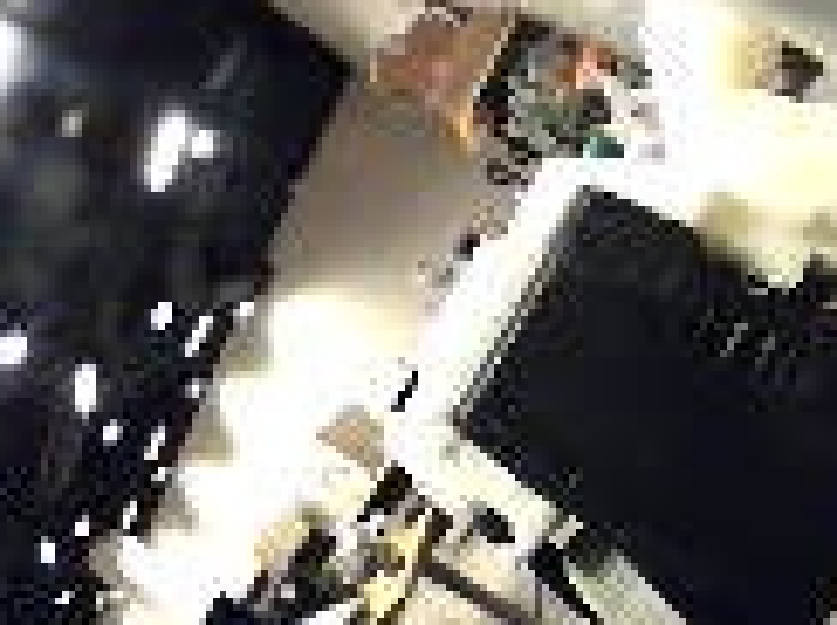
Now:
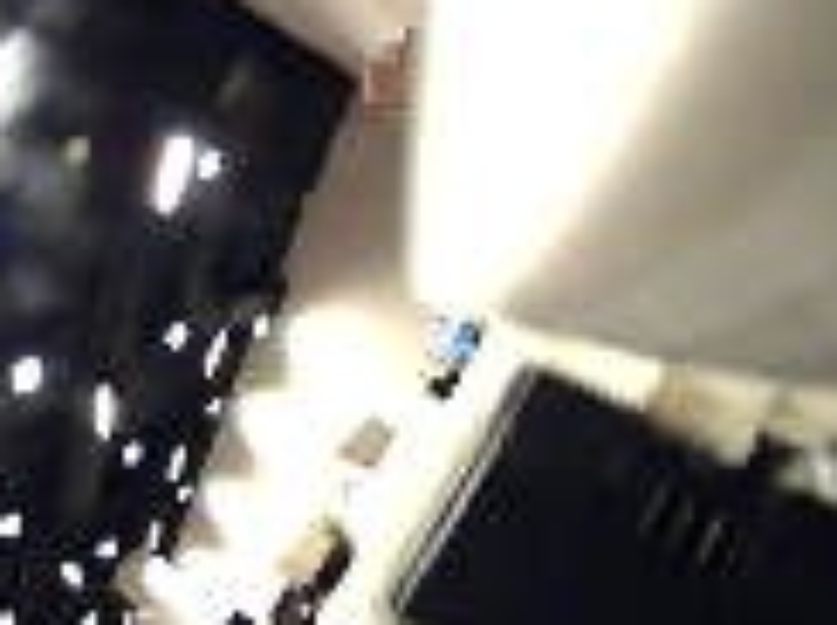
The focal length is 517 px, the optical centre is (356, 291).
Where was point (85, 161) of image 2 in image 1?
[79, 136]
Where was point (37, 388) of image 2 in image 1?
[20, 363]
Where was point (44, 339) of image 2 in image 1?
[29, 315]
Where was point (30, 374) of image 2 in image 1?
[14, 349]
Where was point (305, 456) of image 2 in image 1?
[284, 441]
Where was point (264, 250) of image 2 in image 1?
[251, 234]
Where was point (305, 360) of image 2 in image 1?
[288, 345]
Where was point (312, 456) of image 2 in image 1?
[291, 441]
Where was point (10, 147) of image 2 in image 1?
[2, 119]
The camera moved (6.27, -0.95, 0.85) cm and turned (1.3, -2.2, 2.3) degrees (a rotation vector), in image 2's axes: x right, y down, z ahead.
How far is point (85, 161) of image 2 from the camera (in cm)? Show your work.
Match in image 1: (79, 136)
Lens distortion: too large to triangulate
Depth by eye ≈ 351.8 cm
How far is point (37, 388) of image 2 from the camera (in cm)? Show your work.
Match in image 1: (20, 363)
Lens distortion: too large to triangulate
Depth by eye ≈ 393.6 cm
